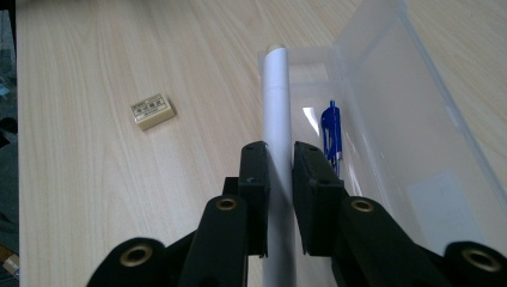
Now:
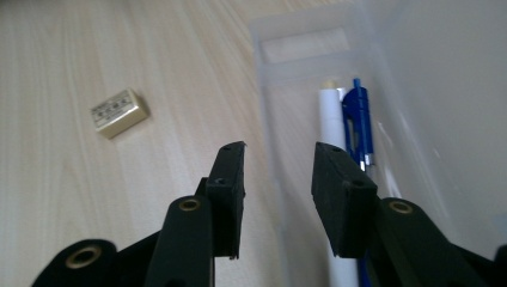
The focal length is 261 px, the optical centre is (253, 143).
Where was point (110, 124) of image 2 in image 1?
[146, 119]
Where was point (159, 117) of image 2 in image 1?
[184, 117]
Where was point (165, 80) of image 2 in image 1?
[188, 89]
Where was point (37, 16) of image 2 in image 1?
[72, 23]
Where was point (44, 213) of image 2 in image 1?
[90, 185]
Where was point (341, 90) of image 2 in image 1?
[321, 108]
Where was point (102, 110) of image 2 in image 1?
[140, 108]
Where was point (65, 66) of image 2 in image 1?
[100, 69]
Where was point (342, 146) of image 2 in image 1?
[321, 146]
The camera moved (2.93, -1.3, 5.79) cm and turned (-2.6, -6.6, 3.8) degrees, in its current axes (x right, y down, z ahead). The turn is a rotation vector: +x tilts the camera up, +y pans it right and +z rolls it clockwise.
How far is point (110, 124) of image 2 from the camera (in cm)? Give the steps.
In image 1: (146, 119)
Lens distortion: small
Corrected for the turn = (146, 119) rotated by (2.6, 6.6, -3.8) degrees = (178, 114)
Parallax in x = 178 − 110 = 68 px
Pixels from centre = 178 − 253 = -75 px
Depth = (focal length × move right − pixels from centre × move ahead) / parallax = (261 × 2.93 − (-75) × 5.79) / 68 = (764.73 − (-434.25)) / 68 = 1198.98 / 68 = 17.6 cm
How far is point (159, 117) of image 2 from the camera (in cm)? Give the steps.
In image 1: (184, 117)
Lens distortion: small
Corrected for the turn = (184, 117) rotated by (2.6, 6.6, -3.8) degrees = (213, 109)
Parallax in x = 213 − 159 = 54 px
Pixels from centre = 213 − 253 = -40 px
Depth = (focal length × move right − pixels from centre × move ahead) / parallax = (261 × 2.93 − (-40) × 5.79) / 54 = (764.73 − (-231.6)) / 54 = 996.33 / 54 = 18.5 cm
